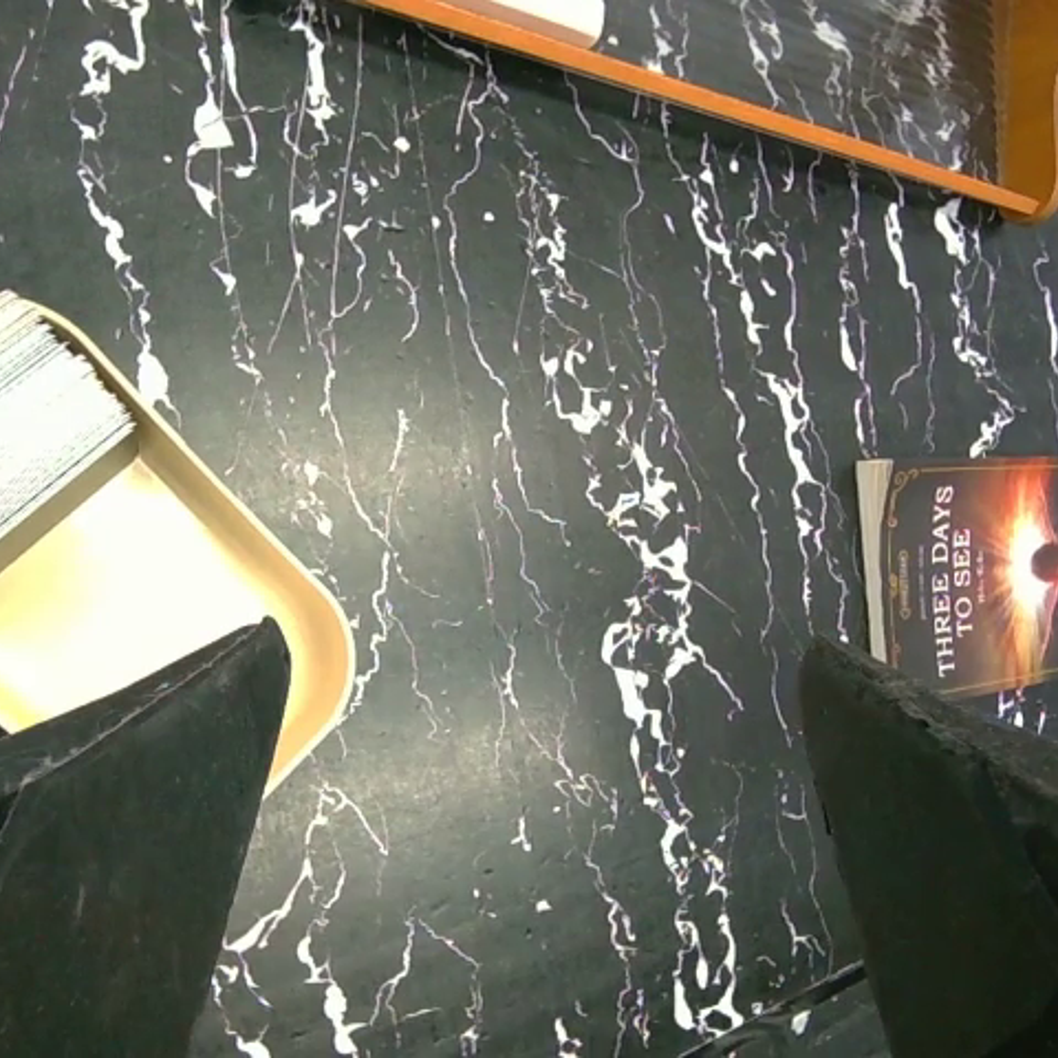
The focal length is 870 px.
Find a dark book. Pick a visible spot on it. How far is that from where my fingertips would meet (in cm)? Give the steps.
Where the fingertips would meet: at (537, 645), depth ≈ 14.9 cm
Dark book: at (984, 549), depth ≈ 52.3 cm
Ahead = object depth − fingertip depth = 52.3 − 14.9 = 37.4 cm
Right of the fingertips ≈ 26.7 cm
Down from the fingertips ≈ -1.0 cm
Total distance = √(ahead² + right² + down²) = √(37.4² + 26.7² + (-1.0)²) = 46.0 cm
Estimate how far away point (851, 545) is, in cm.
49.0
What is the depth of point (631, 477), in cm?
42.5
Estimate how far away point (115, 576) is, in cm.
31.5
